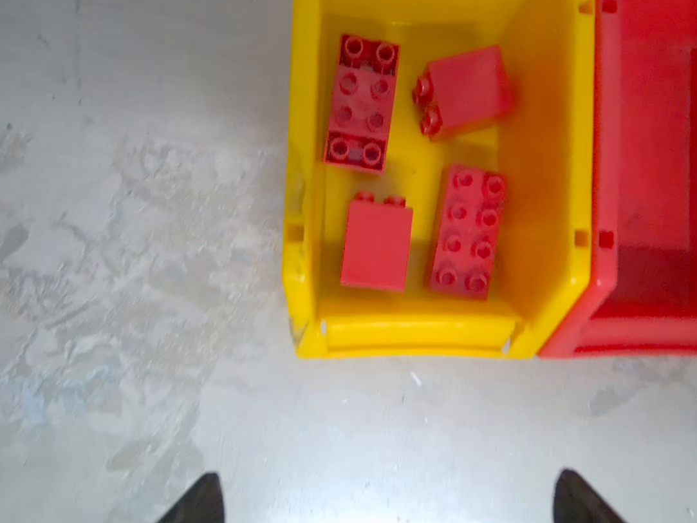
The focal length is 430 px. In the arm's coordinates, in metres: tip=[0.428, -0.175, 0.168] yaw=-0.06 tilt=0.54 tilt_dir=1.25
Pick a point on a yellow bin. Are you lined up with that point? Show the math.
Yellow bin: pixel (305, 136)
Where the gripper would land: (353, 355)
Offset right in the picture ~ -0.022 m
Offset up in the picture ~ 0.091 m
Picture right, in the arm's axes = (cos(yaw), sin(yaw)) = (cos(-0.06), sin(-0.06)) = (0.998, -0.060)
Picture up, in the arm's axes = (-sin(yaw), cos(yaw)) = (0.060, 0.998)
Move = offset right * picture right + offset up * picture up = -0.022 * (0.998, -0.060) + 0.091 * (0.060, 0.998) = (-0.016, 0.092) m
Target = tip + move = (0.428, -0.175) + (-0.016, 0.092) = (0.412, -0.083) m
Length of the move = sqrt((-0.016)**2 + 0.092**2) = 0.093 m
Lined up (within 0.02 m)? 0.093 >= 0.02, so no
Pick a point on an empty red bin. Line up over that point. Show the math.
Empty red bin: pixel (656, 104)
Where the gripper would land: (353, 355)
Offset right in the picture ~ 0.181 m
Offset up in the picture ~ 0.135 m
Picture right, in the arm's axes = (cos(yaw), sin(yaw)) = (cos(-0.06), sin(-0.06)) = (0.998, -0.060)
Picture up, in the arm's axes = (-sin(yaw), cos(yaw)) = (0.060, 0.998)
Move = offset right * picture right + offset up * picture up = 0.181 * (0.998, -0.060) + 0.135 * (0.060, 0.998) = (0.189, 0.124) m
Target = tip + move = (0.428, -0.175) + (0.189, 0.124) = (0.617, -0.051) m
Length of the move = sqrt(0.189**2 + 0.124**2) = 0.226 m
Lined up before the move (within 0.02 m)? 0.226 >= 0.02, so no
